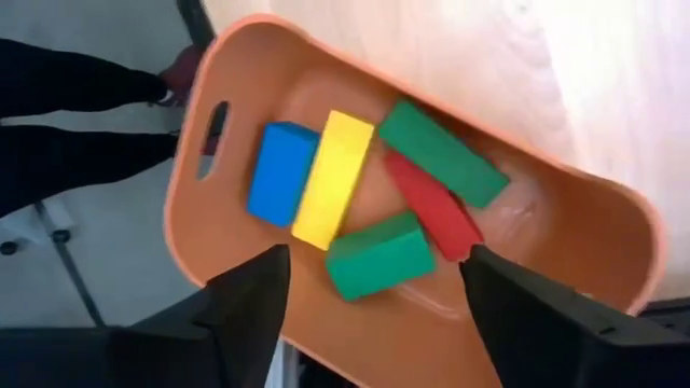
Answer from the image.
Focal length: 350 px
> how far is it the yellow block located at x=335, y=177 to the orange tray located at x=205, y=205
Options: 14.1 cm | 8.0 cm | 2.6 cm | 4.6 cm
8.0 cm
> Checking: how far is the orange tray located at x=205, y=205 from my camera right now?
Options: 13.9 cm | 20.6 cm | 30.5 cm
20.6 cm
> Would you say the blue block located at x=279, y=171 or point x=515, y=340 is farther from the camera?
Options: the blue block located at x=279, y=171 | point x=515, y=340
the blue block located at x=279, y=171
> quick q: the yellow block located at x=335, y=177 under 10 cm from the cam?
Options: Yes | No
No
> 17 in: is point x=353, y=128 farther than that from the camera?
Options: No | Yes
No
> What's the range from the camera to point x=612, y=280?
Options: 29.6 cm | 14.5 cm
14.5 cm
